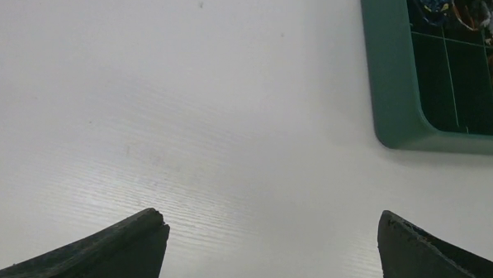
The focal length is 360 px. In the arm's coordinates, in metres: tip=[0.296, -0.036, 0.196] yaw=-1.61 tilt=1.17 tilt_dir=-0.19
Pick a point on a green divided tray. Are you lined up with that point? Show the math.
Green divided tray: pixel (435, 105)
Spot straight below the gripper: (208, 242)
Gap right in the image ≈ 0.225 m
Gap up in the image ≈ 0.148 m
Image right, in the arm's axes = (cos(yaw), sin(yaw)) = (cos(-1.61), sin(-1.61)) = (-0.039, -0.999)
Image up, in the arm's axes = (-sin(yaw), cos(yaw)) = (0.999, -0.039)
Move = gap right × image right + gap up × image up = 0.225 × (-0.039, -0.999) + 0.148 × (0.999, -0.039) = (0.139, -0.231) m
Goal = tip + move = (0.296, -0.036) + (0.139, -0.231) = (0.435, -0.267) m
Distance to move = √(0.139² + (-0.231)²) = 0.270 m
Lined up (within 0.02 m)? 0.270 ≥ 0.02, so no
